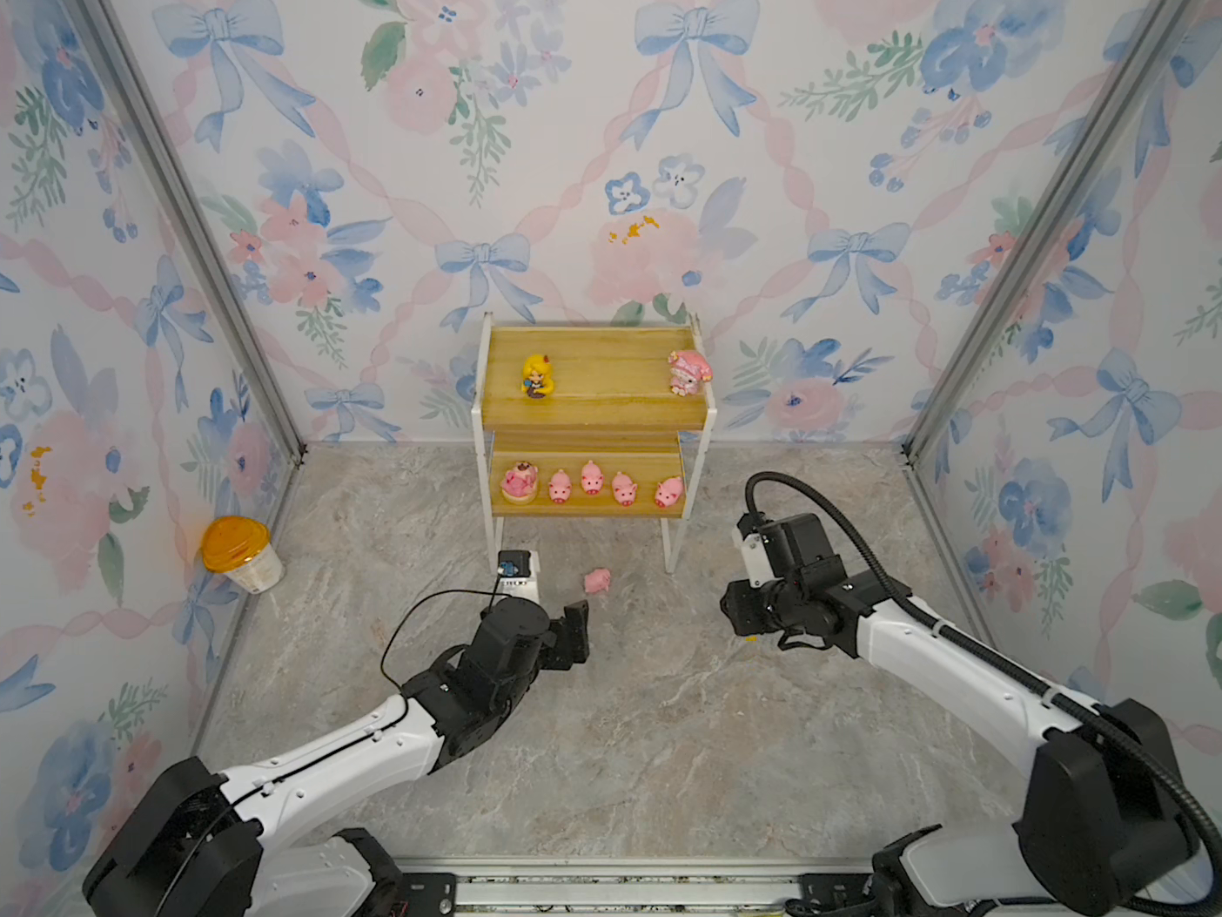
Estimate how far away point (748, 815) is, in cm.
82.6
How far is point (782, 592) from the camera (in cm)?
73.5
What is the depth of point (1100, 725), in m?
0.44
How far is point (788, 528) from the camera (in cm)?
68.6
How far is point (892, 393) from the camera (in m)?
1.19
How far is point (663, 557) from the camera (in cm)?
107.7
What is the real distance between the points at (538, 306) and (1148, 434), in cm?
82.3
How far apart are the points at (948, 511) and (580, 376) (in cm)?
78.8
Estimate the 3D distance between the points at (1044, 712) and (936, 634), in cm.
9.8
